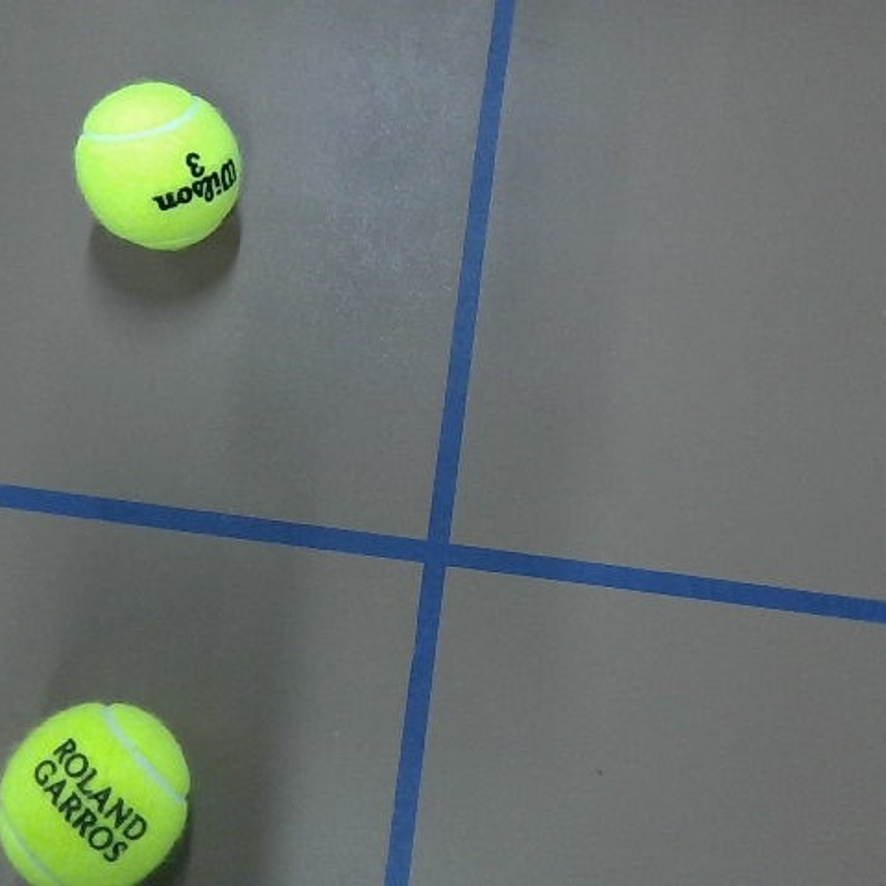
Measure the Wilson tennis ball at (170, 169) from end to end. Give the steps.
True span ≈ 6.8 cm
Edges: (78, 138), (239, 192)
Span in the image = √((239 − 78)² + (192 − 138)²) = 170 px
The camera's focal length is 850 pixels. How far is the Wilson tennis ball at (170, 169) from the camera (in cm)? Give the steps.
Distance from the camera = focal length × true span / span in the image = 850 × 6.8 / 170 = 34.0 cm
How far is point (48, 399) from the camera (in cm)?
38.6
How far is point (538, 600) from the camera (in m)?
0.38
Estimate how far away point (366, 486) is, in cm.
38.7
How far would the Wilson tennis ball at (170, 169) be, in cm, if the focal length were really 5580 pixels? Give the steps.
Distance from the camera = focal length × true span / span in the image = 5580 × 6.8 / 170 = 223.2 cm
